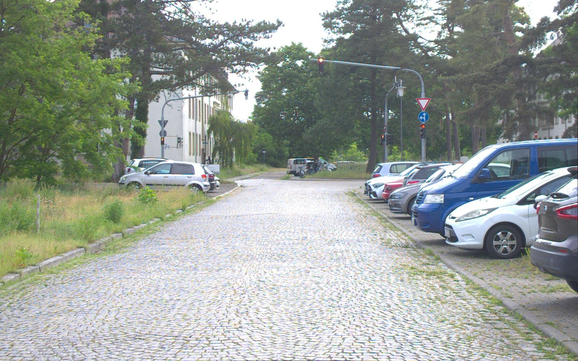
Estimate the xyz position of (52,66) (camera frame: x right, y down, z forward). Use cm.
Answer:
(-895, -418, 3932)

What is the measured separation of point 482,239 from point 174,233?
25.6 feet

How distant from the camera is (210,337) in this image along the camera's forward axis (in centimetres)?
891

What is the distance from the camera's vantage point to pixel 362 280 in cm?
1326

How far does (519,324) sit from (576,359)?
1845 millimetres

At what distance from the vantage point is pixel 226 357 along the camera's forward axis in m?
8.06

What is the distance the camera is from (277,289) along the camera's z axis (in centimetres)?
1212

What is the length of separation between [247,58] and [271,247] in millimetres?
43454

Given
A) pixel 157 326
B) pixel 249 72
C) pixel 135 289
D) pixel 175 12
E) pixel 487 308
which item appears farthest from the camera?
pixel 175 12

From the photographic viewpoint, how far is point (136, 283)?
1319 centimetres

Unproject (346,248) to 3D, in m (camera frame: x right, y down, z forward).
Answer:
(1.07, 1.28, 18.61)

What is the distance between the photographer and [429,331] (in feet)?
31.2

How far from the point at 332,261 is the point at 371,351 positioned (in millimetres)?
7847

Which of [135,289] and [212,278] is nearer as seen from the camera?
[135,289]

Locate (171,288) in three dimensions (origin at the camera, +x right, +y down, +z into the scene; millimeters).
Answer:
(-1382, 1326, 12282)

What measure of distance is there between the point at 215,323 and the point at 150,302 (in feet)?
5.64

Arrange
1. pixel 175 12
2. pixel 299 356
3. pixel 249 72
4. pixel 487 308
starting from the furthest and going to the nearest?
pixel 175 12, pixel 249 72, pixel 487 308, pixel 299 356

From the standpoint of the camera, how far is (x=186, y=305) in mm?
10798

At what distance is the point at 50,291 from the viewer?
12588mm

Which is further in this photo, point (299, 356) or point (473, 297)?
point (473, 297)

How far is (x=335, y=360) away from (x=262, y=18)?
187 feet

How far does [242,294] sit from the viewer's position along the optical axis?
458 inches

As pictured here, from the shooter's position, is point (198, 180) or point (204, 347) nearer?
point (204, 347)
